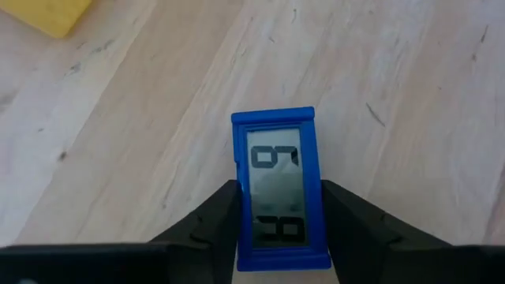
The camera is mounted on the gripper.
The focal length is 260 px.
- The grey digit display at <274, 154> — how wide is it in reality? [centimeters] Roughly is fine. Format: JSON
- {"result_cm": 2}
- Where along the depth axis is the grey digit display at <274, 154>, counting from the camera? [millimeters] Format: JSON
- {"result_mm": 101}
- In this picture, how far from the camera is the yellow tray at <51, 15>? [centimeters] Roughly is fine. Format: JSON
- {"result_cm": 13}
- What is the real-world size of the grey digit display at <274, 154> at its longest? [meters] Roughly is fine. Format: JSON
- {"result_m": 0.04}
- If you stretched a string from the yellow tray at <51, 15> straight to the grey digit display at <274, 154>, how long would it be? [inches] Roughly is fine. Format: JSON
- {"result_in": 5}
